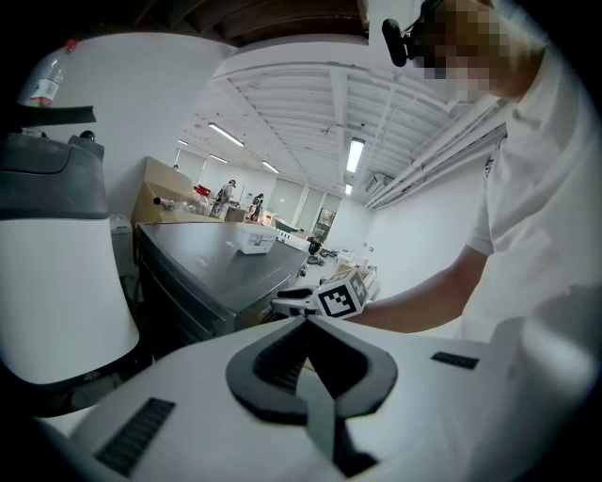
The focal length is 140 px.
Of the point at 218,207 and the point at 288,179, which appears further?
the point at 288,179

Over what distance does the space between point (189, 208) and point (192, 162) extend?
565.6 centimetres

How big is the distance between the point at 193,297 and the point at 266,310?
0.177 meters

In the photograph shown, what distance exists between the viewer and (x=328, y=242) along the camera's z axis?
4.717 m

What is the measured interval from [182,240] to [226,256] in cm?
16.3

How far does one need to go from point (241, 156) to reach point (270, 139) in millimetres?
1896

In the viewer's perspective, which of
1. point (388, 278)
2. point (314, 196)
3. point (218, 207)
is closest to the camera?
point (388, 278)

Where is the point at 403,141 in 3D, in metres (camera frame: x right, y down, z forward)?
(1.501, -1.489, 1.564)

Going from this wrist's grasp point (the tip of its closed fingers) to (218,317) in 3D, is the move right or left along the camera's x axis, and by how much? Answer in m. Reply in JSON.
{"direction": "left", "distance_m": 0.172}

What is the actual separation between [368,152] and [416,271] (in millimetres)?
2076

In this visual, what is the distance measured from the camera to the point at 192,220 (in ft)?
1.951

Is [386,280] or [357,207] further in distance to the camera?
[357,207]

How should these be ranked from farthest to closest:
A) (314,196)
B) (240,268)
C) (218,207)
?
(314,196), (218,207), (240,268)

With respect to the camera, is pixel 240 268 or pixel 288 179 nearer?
pixel 240 268

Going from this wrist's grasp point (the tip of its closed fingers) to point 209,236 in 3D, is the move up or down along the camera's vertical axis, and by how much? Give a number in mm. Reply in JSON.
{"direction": "up", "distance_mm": 76}

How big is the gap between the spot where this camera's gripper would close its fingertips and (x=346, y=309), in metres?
0.142

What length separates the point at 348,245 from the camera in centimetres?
460.0

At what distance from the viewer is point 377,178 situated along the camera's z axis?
290.2 centimetres

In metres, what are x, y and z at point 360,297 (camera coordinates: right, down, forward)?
(0.102, 0.096, 0.228)

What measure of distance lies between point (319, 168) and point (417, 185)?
2844 mm

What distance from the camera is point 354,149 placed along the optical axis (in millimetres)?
1863

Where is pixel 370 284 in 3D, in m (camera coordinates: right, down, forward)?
(1.277, 0.795, 2.464)

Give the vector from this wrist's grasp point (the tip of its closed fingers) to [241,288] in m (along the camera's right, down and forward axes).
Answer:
(-0.148, 0.052, 0.193)

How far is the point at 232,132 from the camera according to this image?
10.375 ft

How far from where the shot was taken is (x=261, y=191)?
15.475 feet

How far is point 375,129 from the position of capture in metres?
1.621

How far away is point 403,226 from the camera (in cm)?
250.6
